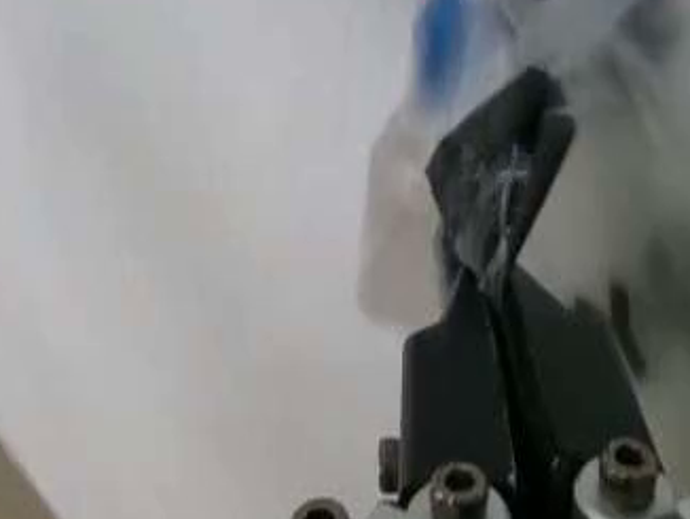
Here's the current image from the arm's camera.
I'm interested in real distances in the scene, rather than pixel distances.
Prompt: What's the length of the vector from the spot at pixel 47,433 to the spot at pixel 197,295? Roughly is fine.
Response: I get 34 cm.

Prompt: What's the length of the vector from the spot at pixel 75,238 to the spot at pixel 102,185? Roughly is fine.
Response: I get 7 cm.

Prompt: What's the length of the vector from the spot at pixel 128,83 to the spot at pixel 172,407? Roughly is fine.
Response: I get 20 cm.

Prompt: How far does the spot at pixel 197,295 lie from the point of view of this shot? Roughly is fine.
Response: Approximately 45 cm.

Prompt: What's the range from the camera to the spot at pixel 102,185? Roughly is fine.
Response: It's about 46 cm away.

